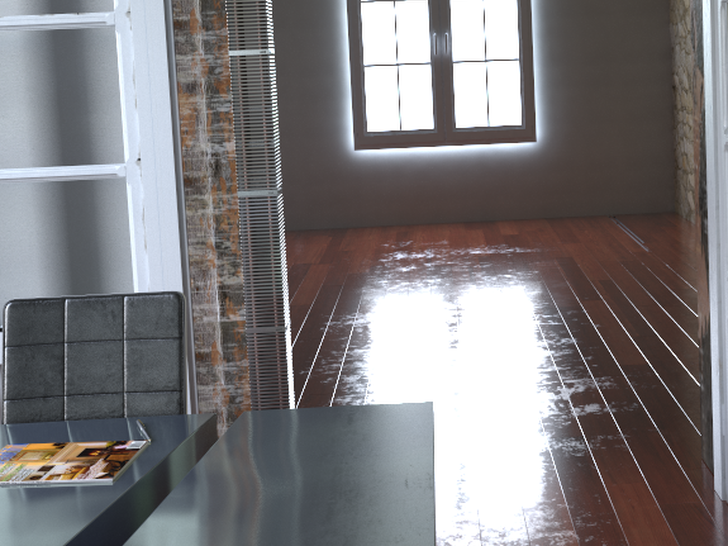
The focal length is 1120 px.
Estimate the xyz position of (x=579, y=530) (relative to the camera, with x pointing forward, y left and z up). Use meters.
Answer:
(3.46, -0.66, -0.78)

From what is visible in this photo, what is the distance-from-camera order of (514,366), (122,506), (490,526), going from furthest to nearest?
(514,366) → (490,526) → (122,506)

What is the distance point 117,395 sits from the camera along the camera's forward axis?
109 inches

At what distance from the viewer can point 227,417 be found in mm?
3386

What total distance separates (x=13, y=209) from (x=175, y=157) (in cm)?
72

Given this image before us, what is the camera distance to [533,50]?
9.52 meters

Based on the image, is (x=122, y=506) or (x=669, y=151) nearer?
(x=122, y=506)

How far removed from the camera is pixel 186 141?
3239mm

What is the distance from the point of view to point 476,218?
9830 millimetres

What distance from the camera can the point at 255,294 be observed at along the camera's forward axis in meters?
3.28

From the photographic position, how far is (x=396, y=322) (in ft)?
20.6

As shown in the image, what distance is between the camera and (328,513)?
2.04 meters

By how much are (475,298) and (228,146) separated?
372cm

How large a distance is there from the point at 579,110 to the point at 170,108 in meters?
6.89

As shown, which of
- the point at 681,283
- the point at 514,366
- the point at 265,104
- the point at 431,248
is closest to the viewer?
the point at 265,104

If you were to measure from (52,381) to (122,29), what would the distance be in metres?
1.03

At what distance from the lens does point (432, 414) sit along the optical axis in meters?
2.53

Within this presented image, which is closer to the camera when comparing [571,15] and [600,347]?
[600,347]

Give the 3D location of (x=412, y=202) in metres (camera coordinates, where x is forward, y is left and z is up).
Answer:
(9.84, -0.42, 0.62)

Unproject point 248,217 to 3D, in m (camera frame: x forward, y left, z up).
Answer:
(3.24, 0.33, 0.16)

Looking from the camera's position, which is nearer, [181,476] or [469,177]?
[181,476]

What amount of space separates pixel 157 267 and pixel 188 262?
0.09 m

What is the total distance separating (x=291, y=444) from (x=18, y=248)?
1.65 metres
